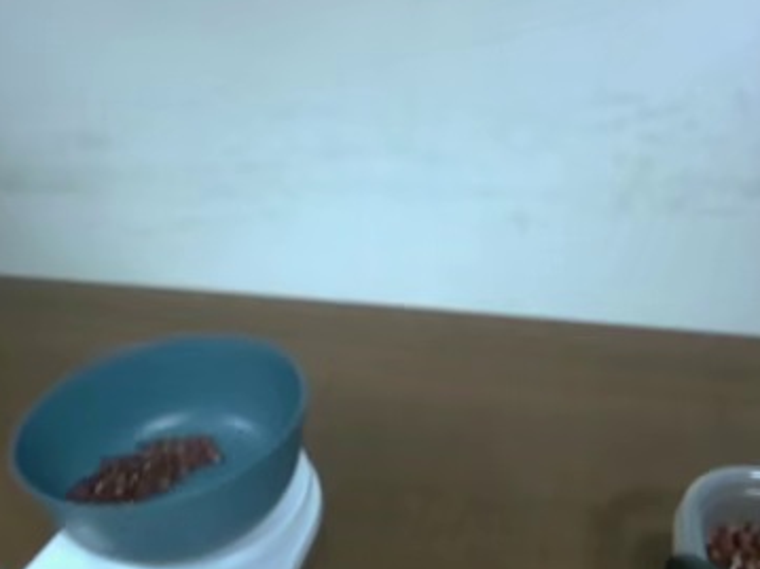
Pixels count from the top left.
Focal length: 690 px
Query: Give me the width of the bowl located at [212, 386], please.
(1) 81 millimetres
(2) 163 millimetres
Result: 2
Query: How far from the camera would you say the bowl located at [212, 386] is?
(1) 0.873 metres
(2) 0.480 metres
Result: 2
